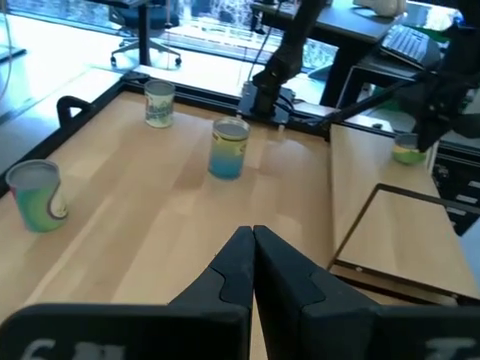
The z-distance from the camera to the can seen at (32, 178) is 44 centimeters.
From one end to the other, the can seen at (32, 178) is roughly 10 centimeters.
